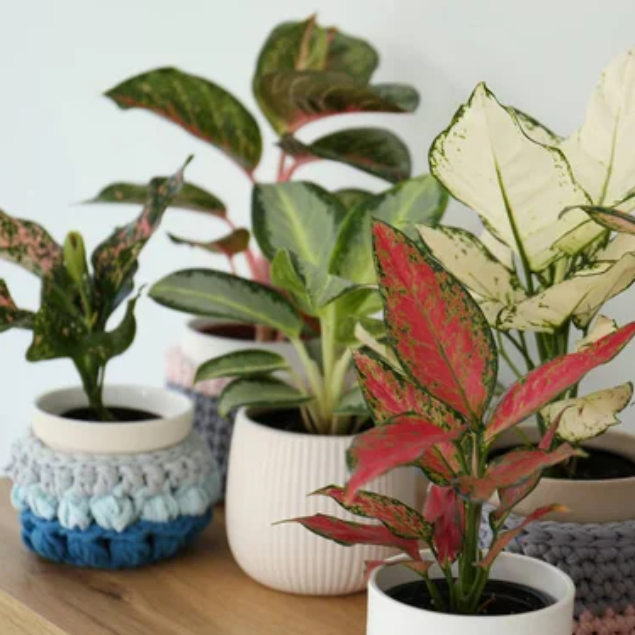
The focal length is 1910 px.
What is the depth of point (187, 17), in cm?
189.8
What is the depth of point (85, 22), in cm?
207.3
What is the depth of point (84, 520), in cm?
139.5
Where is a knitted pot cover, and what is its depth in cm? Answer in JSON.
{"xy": [112, 501], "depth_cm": 139.3}
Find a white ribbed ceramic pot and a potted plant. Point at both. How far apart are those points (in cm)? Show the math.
White ribbed ceramic pot: at (287, 498), depth ≈ 138.7 cm
Potted plant: at (224, 123), depth ≈ 153.5 cm
Gap in the image plane ≈ 29.6 cm
Depth gap = 153.5 − 138.7 = 14.8 cm
Distance = √(gap in the image plane² + depth gap²) = √(29.6² + 14.8²) = 33.1 cm
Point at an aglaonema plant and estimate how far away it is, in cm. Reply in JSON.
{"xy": [537, 226], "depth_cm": 119.7}
